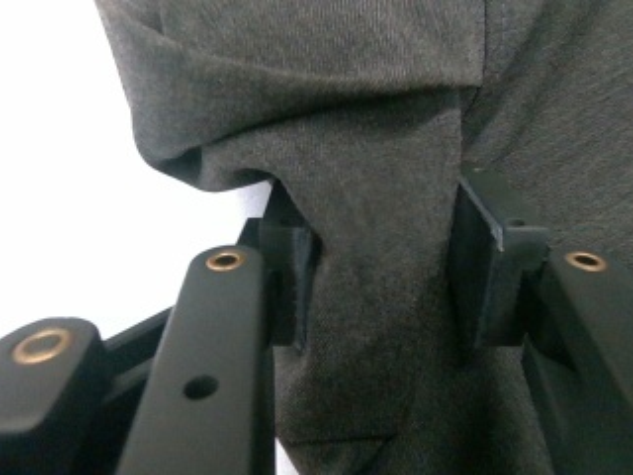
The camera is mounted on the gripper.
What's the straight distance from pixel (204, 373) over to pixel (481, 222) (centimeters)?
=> 5.7 cm
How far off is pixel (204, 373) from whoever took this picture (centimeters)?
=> 5.8 cm
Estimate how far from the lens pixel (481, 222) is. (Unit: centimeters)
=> 8.2 cm
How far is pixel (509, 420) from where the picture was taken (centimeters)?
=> 9.6 cm
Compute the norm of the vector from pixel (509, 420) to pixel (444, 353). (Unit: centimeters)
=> 2.3 cm
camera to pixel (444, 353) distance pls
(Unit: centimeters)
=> 9.6 cm
